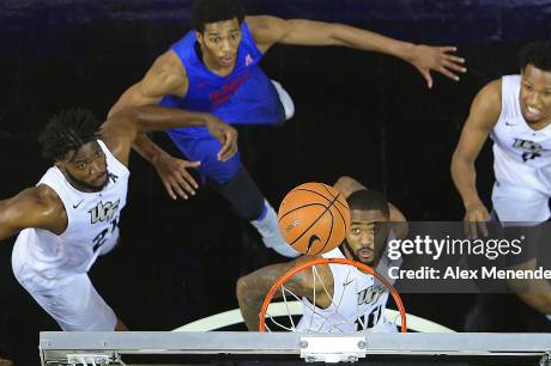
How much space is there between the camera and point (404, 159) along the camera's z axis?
14359 mm

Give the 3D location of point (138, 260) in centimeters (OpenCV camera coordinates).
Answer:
(-76, 43, 1429)

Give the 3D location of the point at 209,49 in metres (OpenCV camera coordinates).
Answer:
(-0.37, -0.74, 14.26)

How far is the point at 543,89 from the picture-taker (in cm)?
1418

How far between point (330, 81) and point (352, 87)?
133 mm

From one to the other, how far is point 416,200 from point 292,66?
1.04m

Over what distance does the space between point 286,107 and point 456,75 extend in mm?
975

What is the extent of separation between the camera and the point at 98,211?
1393cm

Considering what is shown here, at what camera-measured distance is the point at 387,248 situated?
1408 cm

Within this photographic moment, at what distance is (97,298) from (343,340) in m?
5.91

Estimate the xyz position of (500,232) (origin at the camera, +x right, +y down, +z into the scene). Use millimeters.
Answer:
(1242, 275, 14182)

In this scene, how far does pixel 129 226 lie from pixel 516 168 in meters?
2.17

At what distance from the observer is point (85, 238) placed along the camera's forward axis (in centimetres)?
1394

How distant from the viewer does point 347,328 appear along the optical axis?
1305 cm

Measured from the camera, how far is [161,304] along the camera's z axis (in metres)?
14.3

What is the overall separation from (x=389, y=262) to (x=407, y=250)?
0.42 feet

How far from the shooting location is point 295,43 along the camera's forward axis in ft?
47.6

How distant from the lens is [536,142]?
14170 mm
